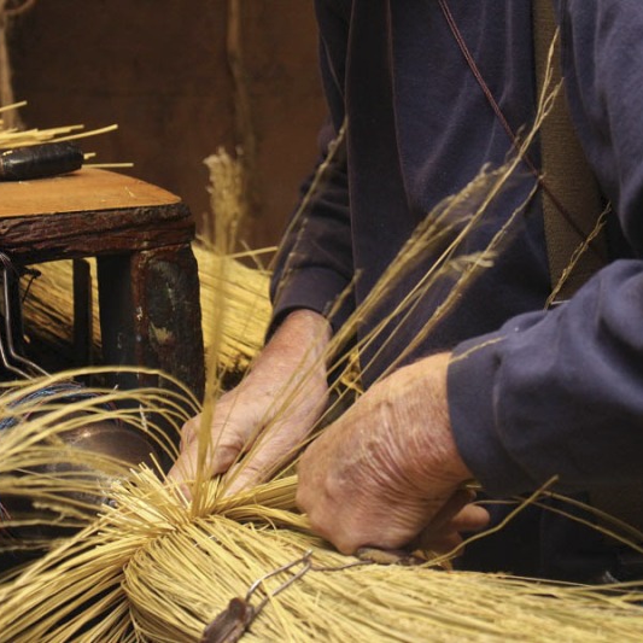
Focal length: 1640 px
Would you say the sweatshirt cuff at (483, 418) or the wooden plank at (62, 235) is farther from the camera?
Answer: Comparing how far the sweatshirt cuff at (483, 418) and the wooden plank at (62, 235) are from the camera, the farther is the wooden plank.
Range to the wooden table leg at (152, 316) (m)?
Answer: The wooden table leg at (152, 316) is at a depth of 1.32 metres.
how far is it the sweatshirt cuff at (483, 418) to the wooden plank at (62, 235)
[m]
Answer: distance from the sweatshirt cuff at (483, 418) to the wooden plank at (62, 235) is roughly 0.47 metres
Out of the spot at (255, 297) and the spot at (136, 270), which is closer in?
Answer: The spot at (255, 297) and the spot at (136, 270) differ in depth, and the closer of them is the spot at (136, 270).
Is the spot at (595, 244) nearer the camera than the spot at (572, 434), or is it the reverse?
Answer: Of the spot at (595, 244) and the spot at (572, 434), the shallower in depth is the spot at (572, 434).
